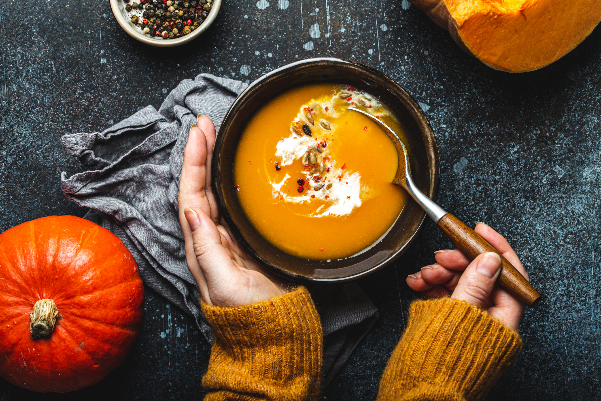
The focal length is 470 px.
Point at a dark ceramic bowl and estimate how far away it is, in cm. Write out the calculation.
Location: (414, 143)
Edges: (279, 273), (371, 69)
Size in the image = √((371 − 279)² + (273 − 69)²) = 224 px
Physical size ≈ 16.6 cm
Distance from the camera = focal length × physical size ÷ size in the image = 470 × 16.6 ÷ 224 = 34.8 cm
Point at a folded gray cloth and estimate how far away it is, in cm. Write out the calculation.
Location: (154, 218)
Edges: (70, 134), (349, 355)
Size in the image = √((349 − 70)² + (355 − 134)²) = 356 px
Physical size ≈ 29.6 cm
Distance from the camera = focal length × physical size ÷ size in the image = 470 × 29.6 ÷ 356 = 39.1 cm
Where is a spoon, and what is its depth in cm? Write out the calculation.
Location: (457, 226)
Edges: (348, 107), (532, 305)
Size in the image = √((532 − 348)² + (305 − 107)²) = 270 px
Physical size ≈ 18.7 cm
Distance from the camera = focal length × physical size ÷ size in the image = 470 × 18.7 ÷ 270 = 32.6 cm
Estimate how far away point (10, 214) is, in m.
0.407
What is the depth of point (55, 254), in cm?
35.2
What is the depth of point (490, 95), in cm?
41.2
